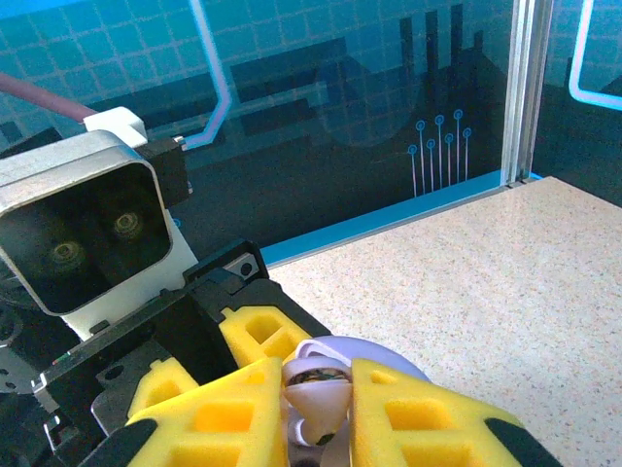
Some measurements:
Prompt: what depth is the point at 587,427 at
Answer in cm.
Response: It's about 33.3 centimetres away.

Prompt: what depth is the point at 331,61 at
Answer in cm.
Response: It's about 57.0 centimetres away.

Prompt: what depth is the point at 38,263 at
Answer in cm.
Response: It's about 9.8 centimetres away.

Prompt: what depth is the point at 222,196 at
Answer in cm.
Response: It's about 62.4 centimetres away.

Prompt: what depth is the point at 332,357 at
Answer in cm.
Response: It's about 9.3 centimetres away.

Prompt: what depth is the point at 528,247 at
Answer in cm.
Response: It's about 54.1 centimetres away.

